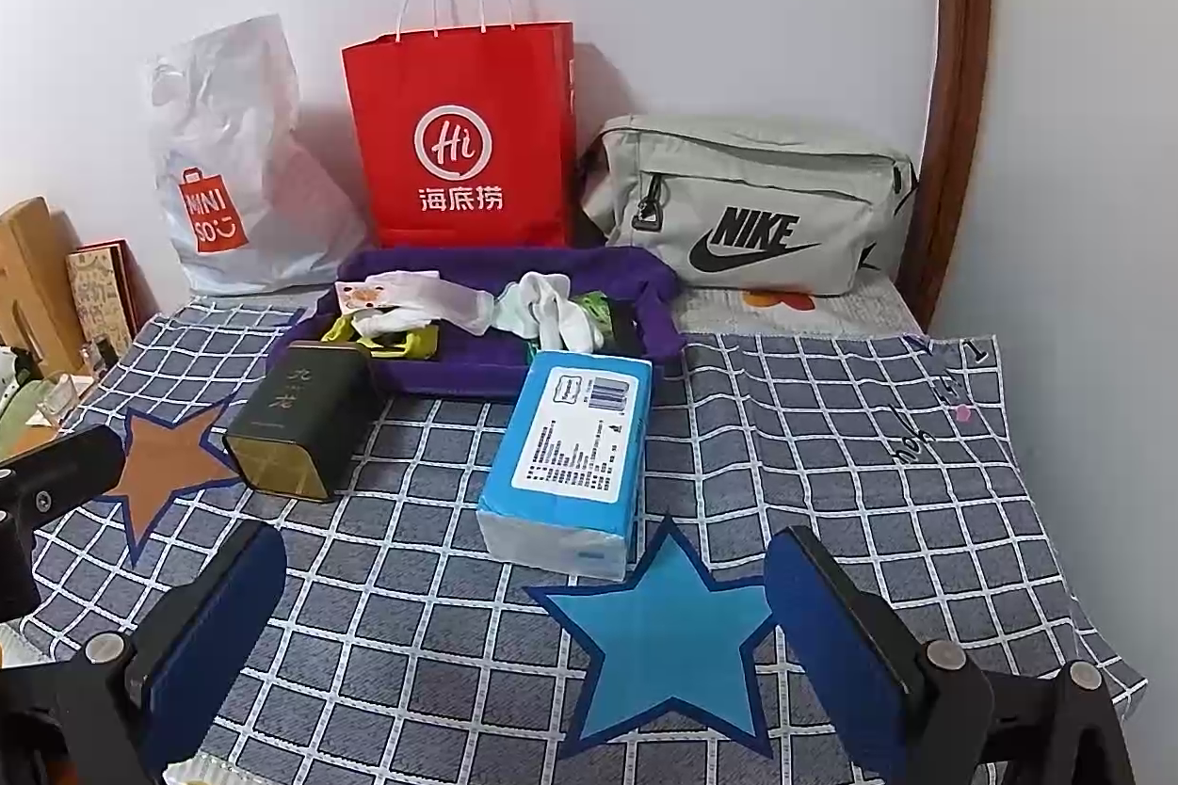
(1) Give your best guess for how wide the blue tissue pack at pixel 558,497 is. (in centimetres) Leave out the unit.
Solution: 9.0
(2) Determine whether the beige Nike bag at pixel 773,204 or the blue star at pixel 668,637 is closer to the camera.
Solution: blue star
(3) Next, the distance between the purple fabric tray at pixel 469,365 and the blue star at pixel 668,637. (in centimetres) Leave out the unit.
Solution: 26.0
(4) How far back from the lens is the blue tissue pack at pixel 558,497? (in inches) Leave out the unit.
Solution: 13.0
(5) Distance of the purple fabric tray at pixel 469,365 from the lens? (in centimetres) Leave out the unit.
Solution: 46.7
